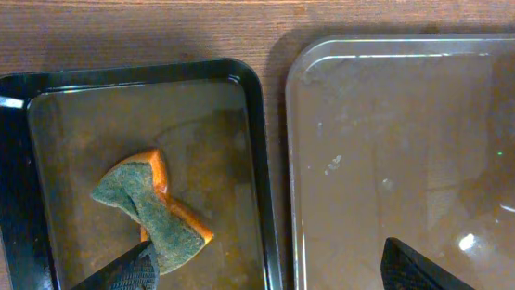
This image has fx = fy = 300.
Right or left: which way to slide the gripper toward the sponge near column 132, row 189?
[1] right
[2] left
[2]
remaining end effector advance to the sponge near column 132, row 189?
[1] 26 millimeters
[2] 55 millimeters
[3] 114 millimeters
[3]
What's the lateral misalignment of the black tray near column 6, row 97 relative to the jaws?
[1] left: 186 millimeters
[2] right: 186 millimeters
[1]
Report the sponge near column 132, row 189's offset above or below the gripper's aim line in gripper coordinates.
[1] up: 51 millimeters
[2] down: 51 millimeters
[2]
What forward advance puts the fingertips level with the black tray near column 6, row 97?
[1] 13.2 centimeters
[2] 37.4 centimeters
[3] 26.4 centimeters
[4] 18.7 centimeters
[1]
